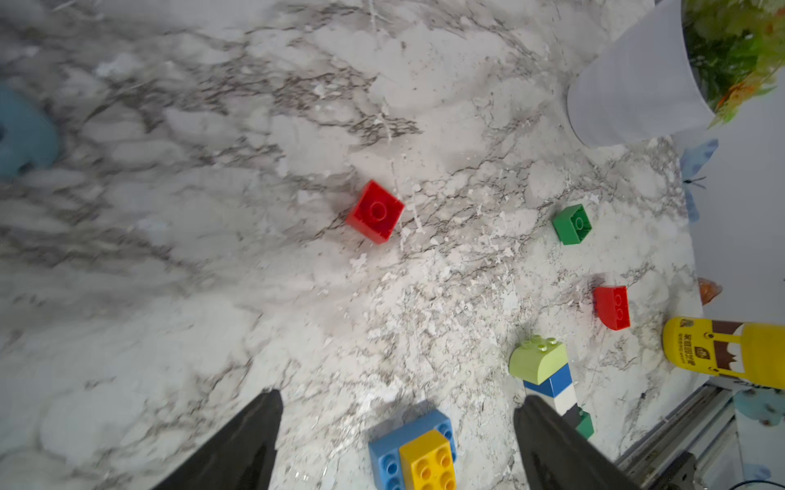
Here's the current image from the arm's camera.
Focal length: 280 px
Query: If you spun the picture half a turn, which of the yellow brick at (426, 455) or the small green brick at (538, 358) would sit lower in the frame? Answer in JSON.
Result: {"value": "the small green brick"}
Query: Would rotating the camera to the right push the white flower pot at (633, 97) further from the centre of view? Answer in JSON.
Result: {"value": "no"}
